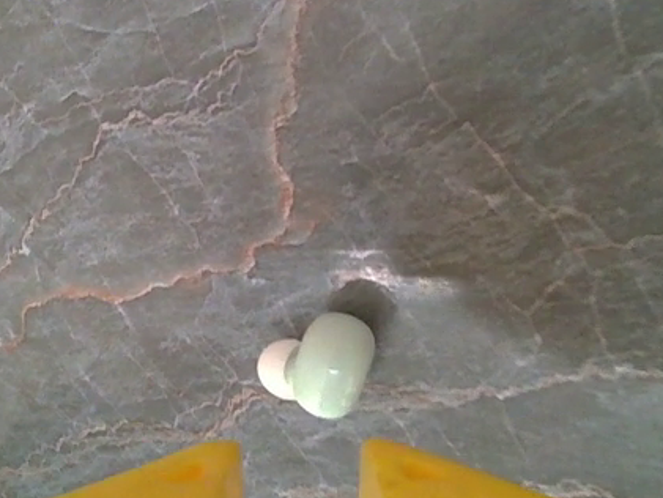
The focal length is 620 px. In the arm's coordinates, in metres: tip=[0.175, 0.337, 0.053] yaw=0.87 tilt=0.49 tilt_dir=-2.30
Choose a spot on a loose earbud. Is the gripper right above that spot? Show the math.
Loose earbud: at (325, 364)
Going straight down, the gripper lands at: (372, 365)
Offset right in the image ≈ -0.007 m
Offset up in the image ≈ 0.001 m
Image right, in the arm's axes = (cos(yaw), sin(yaw)) = (cos(0.87), sin(0.87)) = (0.645, 0.764)
Image up, in the arm's axes = (-sin(yaw), cos(yaw)) = (-0.764, 0.645)
Move = offset right · image right + offset up · image up = -0.007 · (0.645, 0.764) + 0.001 · (-0.764, 0.645) = (-0.005, -0.005) m
Target = tip + move = (0.175, 0.337) + (-0.005, -0.005) = (0.170, 0.332) m
Length of the move = √((-0.005)² + (-0.005)²) = 0.007 m
Lined up (within 0.02 m)? 0.007 < 0.02, so yes
